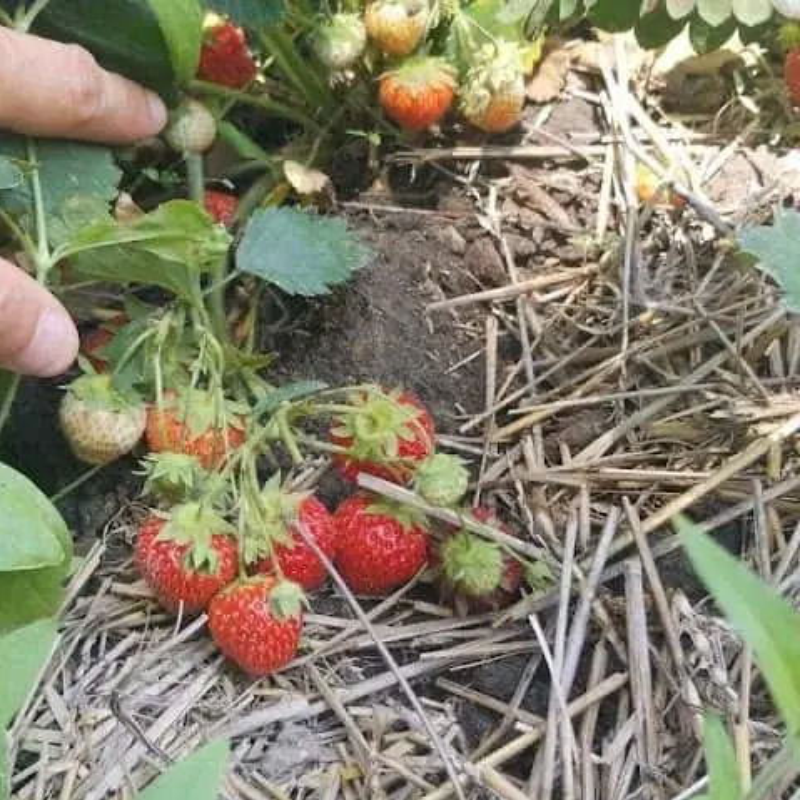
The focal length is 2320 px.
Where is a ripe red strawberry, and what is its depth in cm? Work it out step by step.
Position in the image: (187, 556)
Edge pixels: (182, 612), (191, 503)
Size in the image = √((191 − 182)² + (612 − 503)²) = 109 px
True size ≈ 2.7 cm
Distance from the camera = focal length × true size / size in the image = 2320 × 2.7 / 109 = 57.5 cm
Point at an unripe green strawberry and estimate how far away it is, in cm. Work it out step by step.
Position in the image: (99, 420)
Edge pixels: (72, 383), (124, 453)
Size in the image = √((124 − 72)² + (453 − 383)²) = 87 px
True size ≈ 2.2 cm
Distance from the camera = focal length × true size / size in the image = 2320 × 2.2 / 87 = 58.7 cm
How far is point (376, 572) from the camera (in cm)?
58.7
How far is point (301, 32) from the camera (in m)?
0.67
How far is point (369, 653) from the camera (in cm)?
58.7
